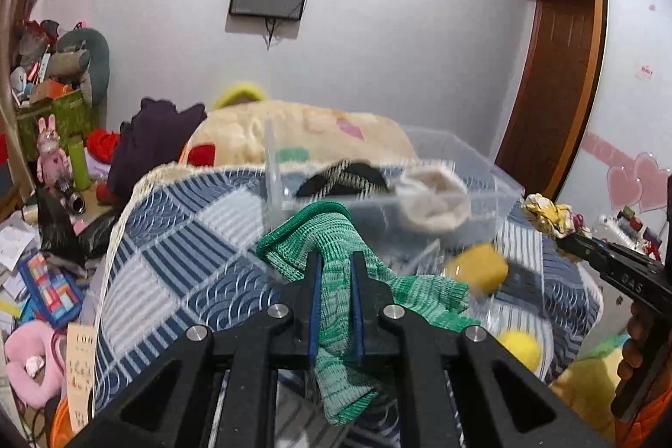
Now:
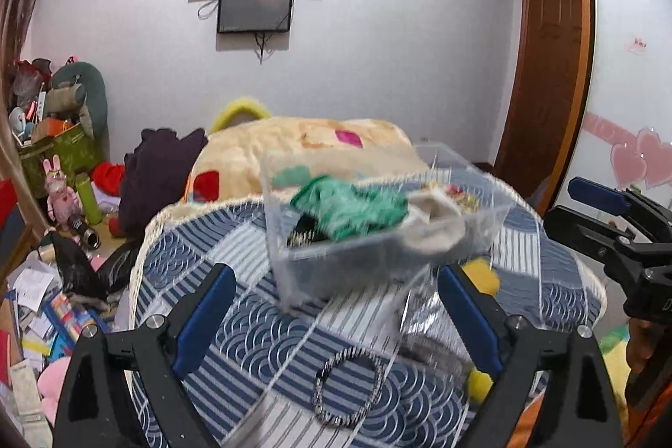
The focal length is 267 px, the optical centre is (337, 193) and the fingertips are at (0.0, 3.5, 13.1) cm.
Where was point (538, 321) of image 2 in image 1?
[541, 315]
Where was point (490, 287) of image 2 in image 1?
[499, 270]
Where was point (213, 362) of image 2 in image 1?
[188, 327]
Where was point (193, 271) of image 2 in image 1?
[179, 230]
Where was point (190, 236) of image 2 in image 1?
[180, 196]
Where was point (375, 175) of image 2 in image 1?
[377, 160]
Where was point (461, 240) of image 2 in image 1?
[467, 221]
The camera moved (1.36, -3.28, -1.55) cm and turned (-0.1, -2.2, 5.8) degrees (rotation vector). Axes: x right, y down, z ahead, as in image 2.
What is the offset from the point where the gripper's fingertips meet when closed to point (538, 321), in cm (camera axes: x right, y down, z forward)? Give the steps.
Match in image 1: (541, 315)
Lens distortion: too large to triangulate
Depth ≈ 19.1 cm
Right of the camera ≈ 20.5 cm
Down from the camera ≈ 13.1 cm
Offset = (right, down, depth) - fingertips = (20.5, 13.1, 19.1) - (0.0, 3.5, 13.1) = (20.5, 9.6, 6.0) cm
Would closing now pinch that exact spot? no
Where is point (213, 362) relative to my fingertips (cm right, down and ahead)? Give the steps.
Match in image 1: (188, 327)
Lens distortion: too large to triangulate
Depth ≈ 17.0 cm
Right of the camera ≈ -10.3 cm
Down from the camera ≈ 14.0 cm
Offset = (right, down, depth) - fingertips = (-10.3, 14.0, 17.0) - (0.0, 3.5, 13.1) = (-10.3, 10.5, 3.9) cm
Would closing now pinch that exact spot? no
